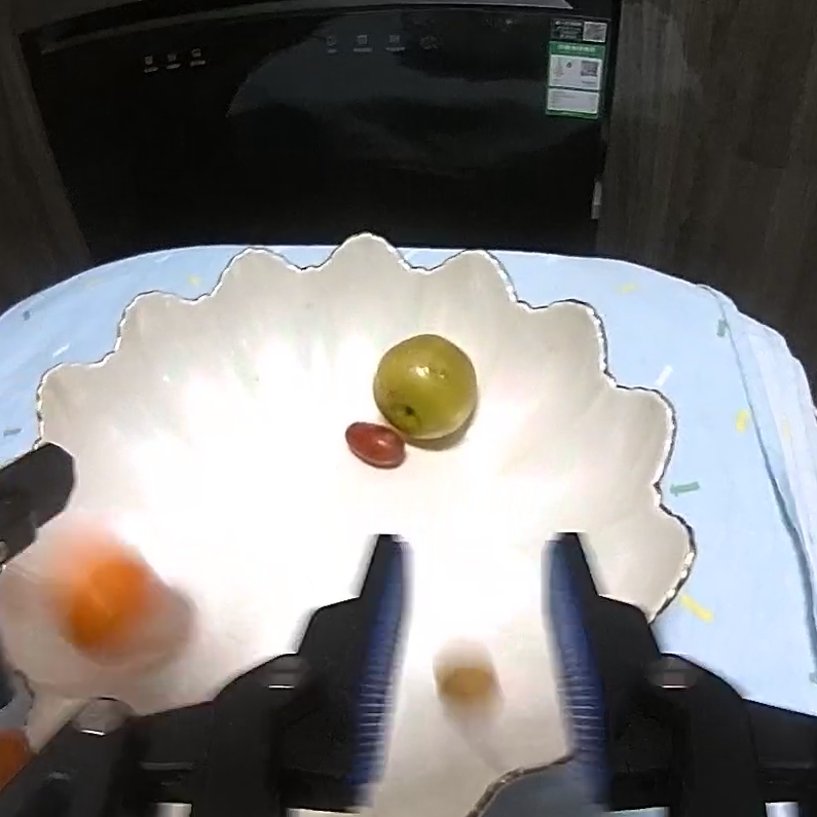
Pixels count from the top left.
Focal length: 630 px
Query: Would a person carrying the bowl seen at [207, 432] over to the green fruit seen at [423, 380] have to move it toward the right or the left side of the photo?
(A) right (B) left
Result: A
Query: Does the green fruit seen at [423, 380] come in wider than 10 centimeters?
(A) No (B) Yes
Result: A
